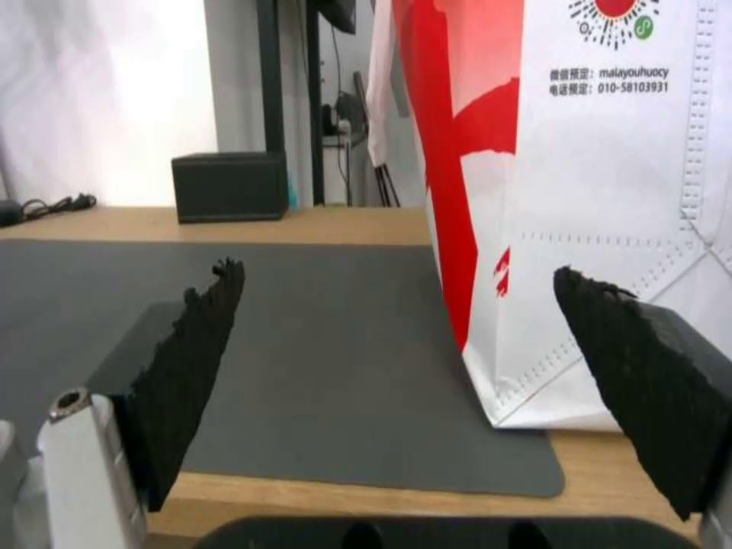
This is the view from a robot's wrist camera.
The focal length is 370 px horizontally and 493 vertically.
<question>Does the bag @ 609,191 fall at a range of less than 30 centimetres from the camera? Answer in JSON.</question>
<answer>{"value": true}</answer>
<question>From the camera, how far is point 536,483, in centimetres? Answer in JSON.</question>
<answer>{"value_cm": 23.1}</answer>
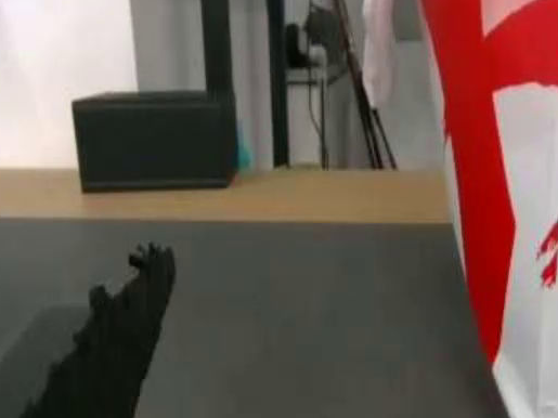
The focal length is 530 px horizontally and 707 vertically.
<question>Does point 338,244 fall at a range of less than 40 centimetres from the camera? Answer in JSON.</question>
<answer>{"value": false}</answer>
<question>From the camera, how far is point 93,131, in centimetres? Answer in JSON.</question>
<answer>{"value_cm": 75.5}</answer>
